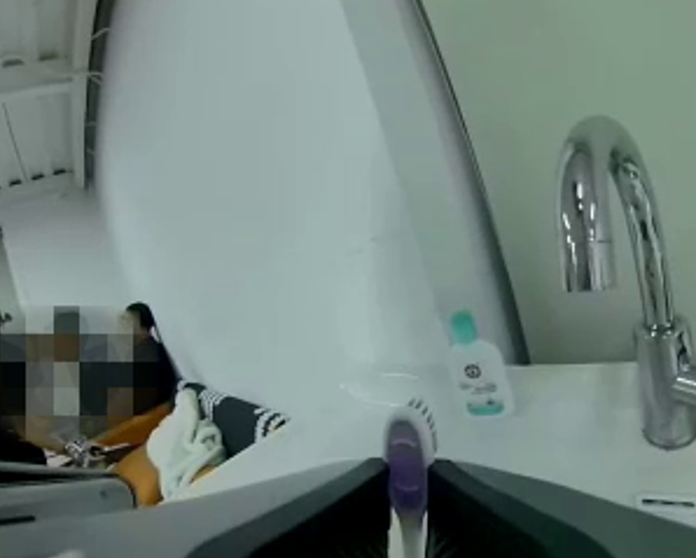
The point at (517, 162): how much farther than the point at (479, 456)? Reply in plain English.
Answer:
By about 14.7 cm.
Could you estimate how far the point at (159, 484) is from the camera? Reply in plain English.
Answer:
Depth: 119.7 cm.
What's the depth of the point at (232, 419) in this frame? Reply in plain English.
Answer:
124.7 cm, roughly.
Please tell me the depth of the point at (166, 267) as seen from the camera. Reply in plain English.
Answer:
Its depth is about 160.0 cm.
Compute the norm of the vector from the point at (517, 162) to the point at (479, 456). Reply in plain English.
Answer:
It's about 40.1 cm.
How far is the point at (416, 297) from where the picture was taken? Reply in plain English.
Answer:
It's 47.2 cm away.
So how far away from us is the point at (620, 155) in this picture? Reply in plain English.
Answer:
Maybe 15.6 cm.
What's the straight distance from the point at (232, 419) over to the point at (166, 267)? Reply in plain English.
Answer:
roughly 77.7 cm
